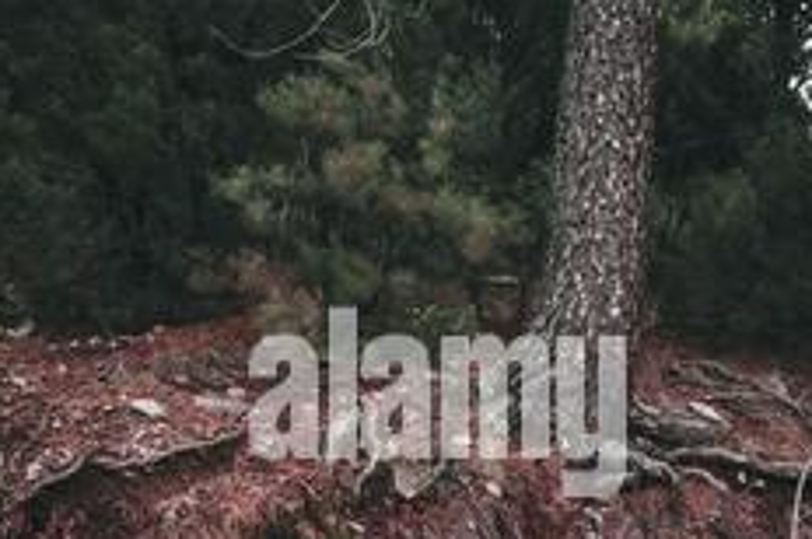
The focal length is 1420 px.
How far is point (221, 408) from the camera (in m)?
8.41
